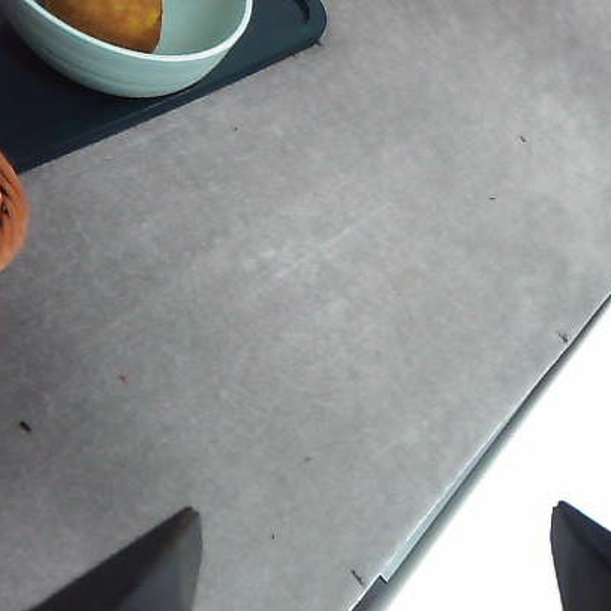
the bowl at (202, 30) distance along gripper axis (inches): 11.5
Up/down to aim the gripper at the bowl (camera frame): up
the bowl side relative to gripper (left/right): left
